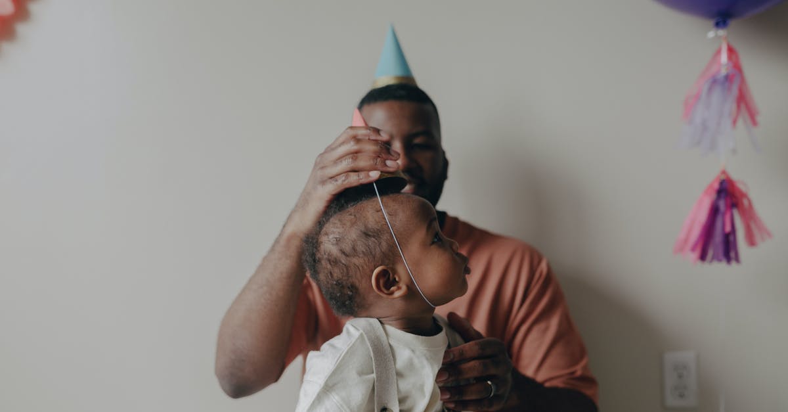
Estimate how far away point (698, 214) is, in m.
1.222
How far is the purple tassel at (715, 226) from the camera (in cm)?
119.6
